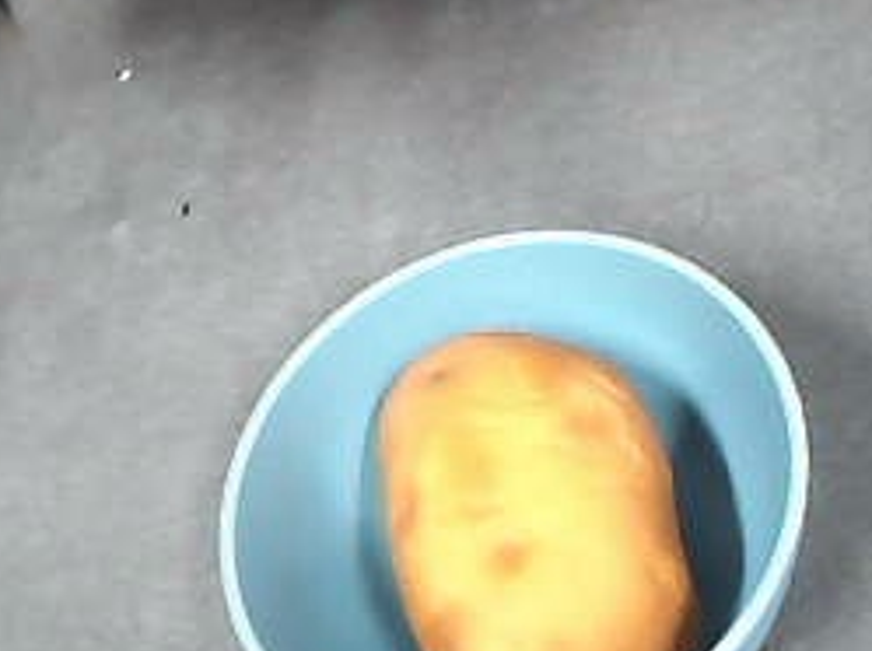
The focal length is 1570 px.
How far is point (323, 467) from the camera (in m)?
0.351
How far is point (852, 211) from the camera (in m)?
0.371
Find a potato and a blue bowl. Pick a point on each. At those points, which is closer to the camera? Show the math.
Potato: at (527, 463), depth ≈ 30.6 cm
Blue bowl: at (316, 610), depth ≈ 34.0 cm
Compare the depths: 30.6 < 34.0
Closer: potato
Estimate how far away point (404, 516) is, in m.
0.320
